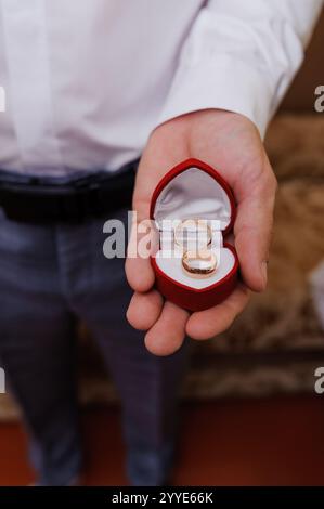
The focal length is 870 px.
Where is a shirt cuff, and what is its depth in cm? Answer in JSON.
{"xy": [221, 91], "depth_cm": 55.4}
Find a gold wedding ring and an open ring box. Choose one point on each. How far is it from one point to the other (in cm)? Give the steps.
Gold wedding ring: pixel (193, 233), depth ≈ 54.9 cm
Open ring box: pixel (184, 205), depth ≈ 55.3 cm
Difference in the image plane ≈ 1.9 cm
Depth difference = 55.3 - 54.9 = 0.4 cm
Total distance = sqrt(difference in the image plane^2 + depth difference^2) = sqrt(1.9^2 + 0.4^2) = 1.9 cm
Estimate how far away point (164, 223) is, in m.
0.54
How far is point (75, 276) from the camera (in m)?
0.60
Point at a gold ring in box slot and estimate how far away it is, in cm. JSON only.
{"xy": [199, 262], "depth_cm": 53.3}
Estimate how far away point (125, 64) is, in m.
0.55
